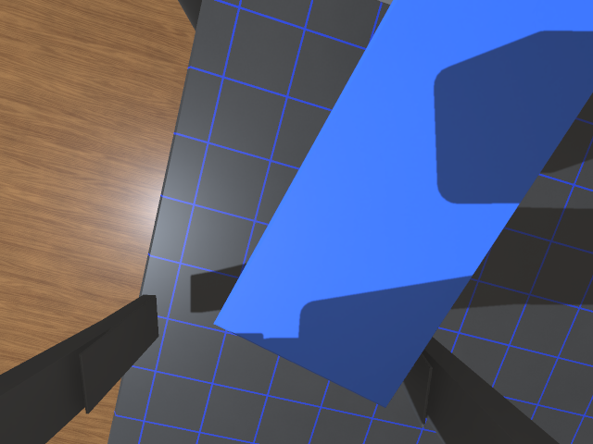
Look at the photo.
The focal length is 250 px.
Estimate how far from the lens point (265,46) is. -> Its depth is about 0.103 m.
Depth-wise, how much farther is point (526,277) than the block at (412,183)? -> Looks like 0.070 m.
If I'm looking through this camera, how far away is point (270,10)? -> About 0.102 m.
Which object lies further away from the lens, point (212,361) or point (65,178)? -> Point (65,178) is farther.
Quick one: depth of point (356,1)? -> Looks like 0.102 m.
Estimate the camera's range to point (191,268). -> Maybe 0.114 m.
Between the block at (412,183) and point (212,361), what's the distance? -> Looks like 0.121 m.
